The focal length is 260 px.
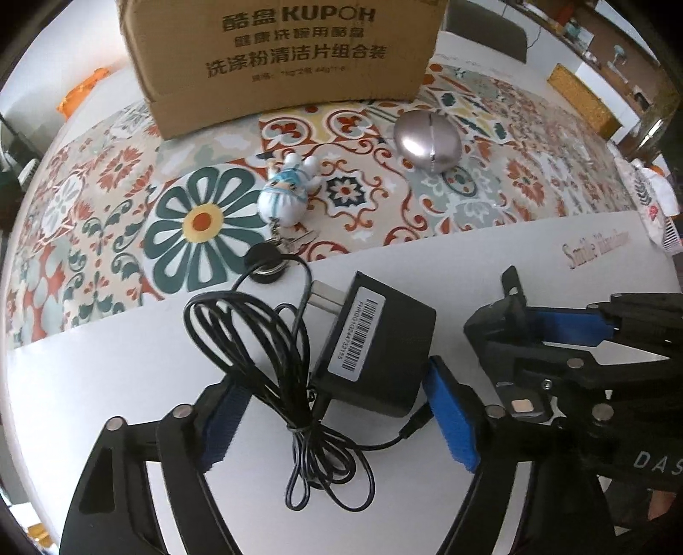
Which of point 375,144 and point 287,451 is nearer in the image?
point 287,451

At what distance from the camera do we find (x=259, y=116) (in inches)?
6.93

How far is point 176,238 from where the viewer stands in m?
0.136

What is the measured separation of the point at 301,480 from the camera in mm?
104

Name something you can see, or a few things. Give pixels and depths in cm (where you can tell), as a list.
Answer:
- cardboard box [282,64]
- table [469,267]: 14.8 cm

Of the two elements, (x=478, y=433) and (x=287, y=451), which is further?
(x=287, y=451)

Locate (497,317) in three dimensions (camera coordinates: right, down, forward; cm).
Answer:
(6.9, 1.2, 9.9)

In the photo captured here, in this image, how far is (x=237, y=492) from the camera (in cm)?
9.7

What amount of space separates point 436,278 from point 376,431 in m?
0.089

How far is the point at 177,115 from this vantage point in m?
0.138

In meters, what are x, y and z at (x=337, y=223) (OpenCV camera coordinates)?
(-0.001, -0.039, 0.148)

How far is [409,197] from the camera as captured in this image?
16.0 cm

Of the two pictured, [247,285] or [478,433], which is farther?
[247,285]

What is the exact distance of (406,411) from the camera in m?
0.090

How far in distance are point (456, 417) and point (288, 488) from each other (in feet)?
0.287

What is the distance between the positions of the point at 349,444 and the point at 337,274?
0.282 feet

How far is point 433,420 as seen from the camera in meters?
0.119

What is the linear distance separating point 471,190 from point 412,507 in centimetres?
21.3
